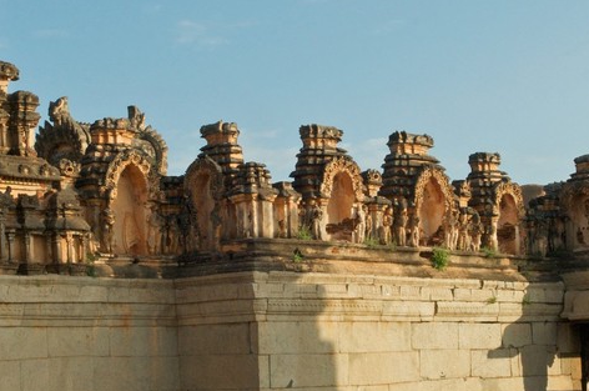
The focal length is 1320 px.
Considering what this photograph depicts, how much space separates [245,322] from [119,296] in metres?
1.69

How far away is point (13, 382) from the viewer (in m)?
16.0

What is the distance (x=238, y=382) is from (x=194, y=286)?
147 cm

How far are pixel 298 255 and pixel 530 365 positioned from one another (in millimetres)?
5205

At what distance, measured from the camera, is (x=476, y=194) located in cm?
2217

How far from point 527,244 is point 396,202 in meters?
3.31

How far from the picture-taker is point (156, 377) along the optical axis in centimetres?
1763

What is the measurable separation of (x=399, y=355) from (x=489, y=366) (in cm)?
212

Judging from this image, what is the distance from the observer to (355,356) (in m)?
18.4

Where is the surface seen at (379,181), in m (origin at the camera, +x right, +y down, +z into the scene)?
(1.31, -0.21, 20.41)

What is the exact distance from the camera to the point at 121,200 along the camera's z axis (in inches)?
736

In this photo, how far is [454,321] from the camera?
66.1 feet

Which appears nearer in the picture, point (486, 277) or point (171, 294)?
point (171, 294)

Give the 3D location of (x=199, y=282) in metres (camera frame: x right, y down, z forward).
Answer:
(-1.28, 1.17, 17.72)

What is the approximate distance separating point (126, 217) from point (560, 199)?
8.08 meters

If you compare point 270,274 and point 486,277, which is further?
point 486,277

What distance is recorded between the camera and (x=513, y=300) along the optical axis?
21217 millimetres

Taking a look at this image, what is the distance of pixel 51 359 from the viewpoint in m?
16.5

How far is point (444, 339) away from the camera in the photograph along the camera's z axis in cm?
1993

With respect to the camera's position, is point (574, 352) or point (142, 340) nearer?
point (142, 340)

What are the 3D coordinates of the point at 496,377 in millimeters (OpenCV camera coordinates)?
(3158, 2856, 20696)
